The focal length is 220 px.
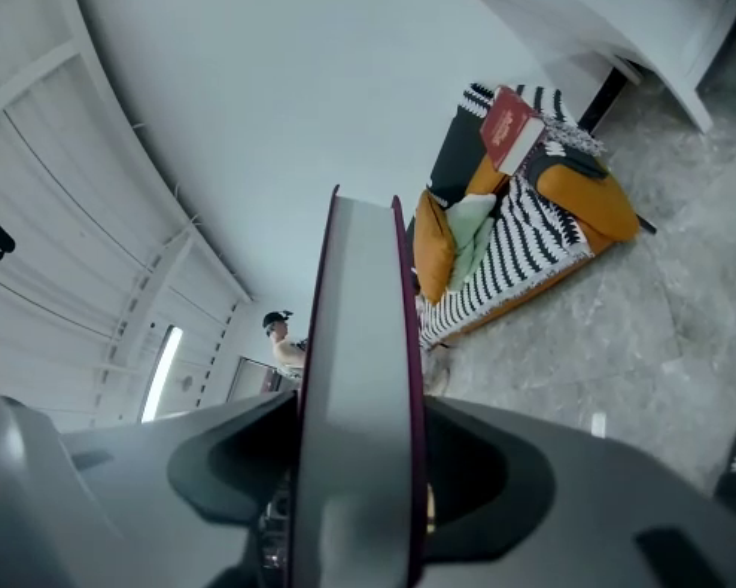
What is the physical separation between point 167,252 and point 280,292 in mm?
1732

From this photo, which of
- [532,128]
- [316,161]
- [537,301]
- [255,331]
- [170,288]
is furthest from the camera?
[255,331]

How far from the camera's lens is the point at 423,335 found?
158.3 centimetres

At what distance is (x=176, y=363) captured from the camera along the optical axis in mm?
2266

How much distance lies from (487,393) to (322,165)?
5.608 ft

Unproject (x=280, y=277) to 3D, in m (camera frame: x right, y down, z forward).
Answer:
(-1.141, -0.215, 2.816)

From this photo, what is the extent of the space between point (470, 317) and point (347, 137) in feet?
3.73

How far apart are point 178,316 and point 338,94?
2810 millimetres

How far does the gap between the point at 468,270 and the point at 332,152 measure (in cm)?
97.6

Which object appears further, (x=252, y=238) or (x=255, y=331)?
(x=255, y=331)

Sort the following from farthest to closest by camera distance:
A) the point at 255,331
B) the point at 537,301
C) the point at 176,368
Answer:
the point at 255,331, the point at 176,368, the point at 537,301

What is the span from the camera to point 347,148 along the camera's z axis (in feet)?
3.64

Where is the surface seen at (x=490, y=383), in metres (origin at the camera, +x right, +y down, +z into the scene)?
(0.740, 0.535, 1.211)

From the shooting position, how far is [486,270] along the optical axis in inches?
35.40

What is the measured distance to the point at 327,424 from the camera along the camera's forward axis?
0.07 metres

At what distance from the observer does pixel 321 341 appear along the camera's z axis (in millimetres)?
91

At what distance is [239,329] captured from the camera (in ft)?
11.52

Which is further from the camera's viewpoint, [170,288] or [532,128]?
[170,288]

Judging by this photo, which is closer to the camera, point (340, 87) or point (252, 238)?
point (340, 87)

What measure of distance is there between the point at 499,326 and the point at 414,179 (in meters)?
1.02

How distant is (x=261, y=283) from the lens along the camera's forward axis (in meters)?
3.18

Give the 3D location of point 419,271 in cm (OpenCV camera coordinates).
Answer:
(26.3, -11.4, 113.4)

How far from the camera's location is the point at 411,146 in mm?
1027
